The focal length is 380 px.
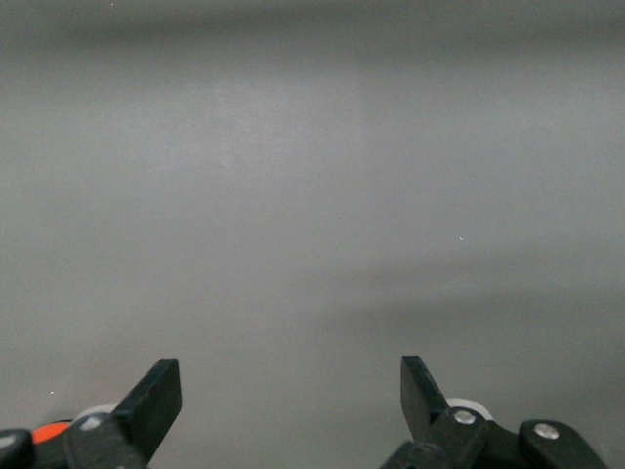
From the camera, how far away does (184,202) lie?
586 millimetres

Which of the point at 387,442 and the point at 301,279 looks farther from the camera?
the point at 387,442

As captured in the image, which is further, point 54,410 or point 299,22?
point 54,410

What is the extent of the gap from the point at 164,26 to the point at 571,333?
0.789 metres

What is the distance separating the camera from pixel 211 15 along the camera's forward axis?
545mm

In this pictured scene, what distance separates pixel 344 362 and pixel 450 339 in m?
0.177

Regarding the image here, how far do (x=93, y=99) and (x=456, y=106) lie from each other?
0.544 m

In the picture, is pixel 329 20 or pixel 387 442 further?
pixel 387 442

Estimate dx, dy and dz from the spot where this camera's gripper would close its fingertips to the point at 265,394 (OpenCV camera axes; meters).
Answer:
(-0.074, 0.198, 0.468)

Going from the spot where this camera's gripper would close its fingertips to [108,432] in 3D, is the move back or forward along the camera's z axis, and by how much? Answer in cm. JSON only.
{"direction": "back", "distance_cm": 6.2}

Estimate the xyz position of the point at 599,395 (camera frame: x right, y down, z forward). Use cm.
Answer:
(46.9, 25.9, 62.2)

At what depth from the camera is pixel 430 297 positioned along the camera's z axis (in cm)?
60.3

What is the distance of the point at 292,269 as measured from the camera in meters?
0.599

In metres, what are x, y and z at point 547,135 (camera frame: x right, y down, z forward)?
(0.348, -0.155, 0.564)

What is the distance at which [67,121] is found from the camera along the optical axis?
22.45 inches

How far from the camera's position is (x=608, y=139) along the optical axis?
56.3 centimetres

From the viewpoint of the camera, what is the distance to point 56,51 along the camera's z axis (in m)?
0.556

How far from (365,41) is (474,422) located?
0.559m

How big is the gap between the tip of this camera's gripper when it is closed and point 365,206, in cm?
44.2

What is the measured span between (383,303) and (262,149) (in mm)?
305

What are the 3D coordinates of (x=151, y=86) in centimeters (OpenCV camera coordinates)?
(-24.4, -22.7, 56.1)

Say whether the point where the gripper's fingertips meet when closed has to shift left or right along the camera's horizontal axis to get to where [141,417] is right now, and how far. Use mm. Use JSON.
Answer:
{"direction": "left", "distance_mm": 45}

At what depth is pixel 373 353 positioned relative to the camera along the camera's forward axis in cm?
61.8

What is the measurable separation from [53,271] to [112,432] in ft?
2.043

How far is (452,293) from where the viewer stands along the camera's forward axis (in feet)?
1.973
